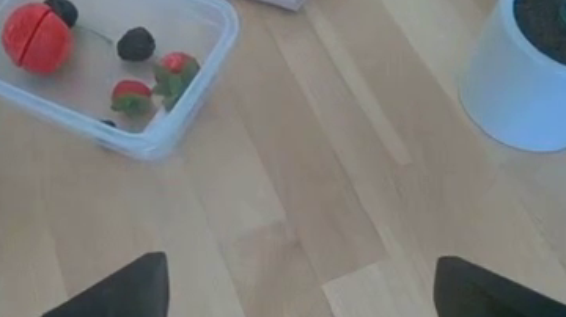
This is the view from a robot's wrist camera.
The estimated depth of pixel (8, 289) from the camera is 289 mm.
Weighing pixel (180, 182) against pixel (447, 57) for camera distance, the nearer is pixel (180, 182).
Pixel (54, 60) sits 344 mm from the camera.
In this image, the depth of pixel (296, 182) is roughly 337 mm.
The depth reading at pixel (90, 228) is 312 mm.
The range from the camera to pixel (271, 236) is 316 mm.
